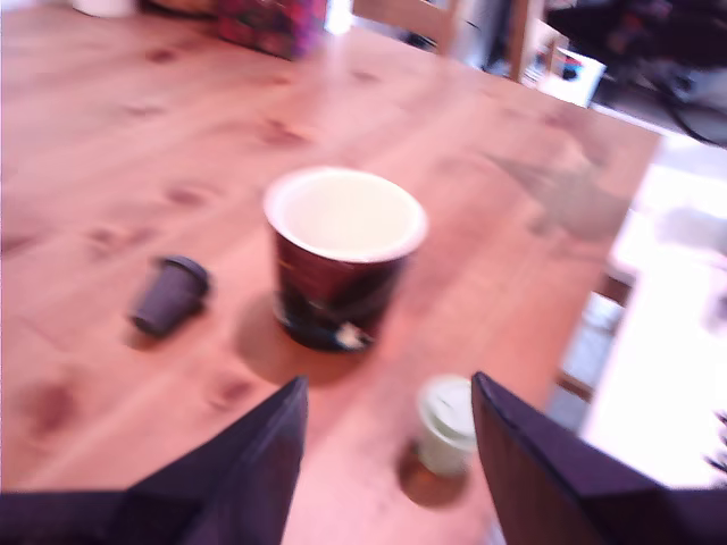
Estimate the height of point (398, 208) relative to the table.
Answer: 7.0 centimeters
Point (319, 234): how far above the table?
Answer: 3.8 centimeters
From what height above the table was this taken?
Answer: 23.2 centimeters
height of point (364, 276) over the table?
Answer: 6.7 centimeters
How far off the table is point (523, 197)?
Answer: 0.0 centimeters
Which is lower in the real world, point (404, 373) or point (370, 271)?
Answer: Point (404, 373)
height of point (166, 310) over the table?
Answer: 2.0 centimeters
